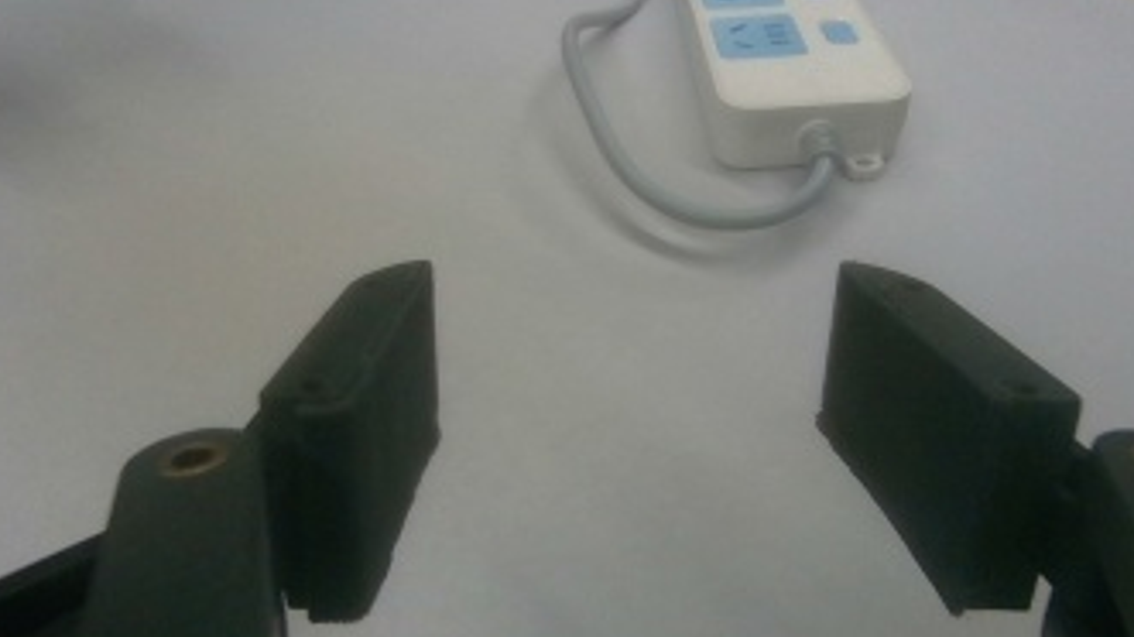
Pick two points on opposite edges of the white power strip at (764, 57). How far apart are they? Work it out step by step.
Real span ≈ 7.5 cm
Edge pixels: (698, 73), (875, 32)
Apparent span = √((875 - 698)² + (73 - 32)²) = 182 px
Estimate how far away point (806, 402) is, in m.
0.21
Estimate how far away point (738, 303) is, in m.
0.24
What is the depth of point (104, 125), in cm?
34.6
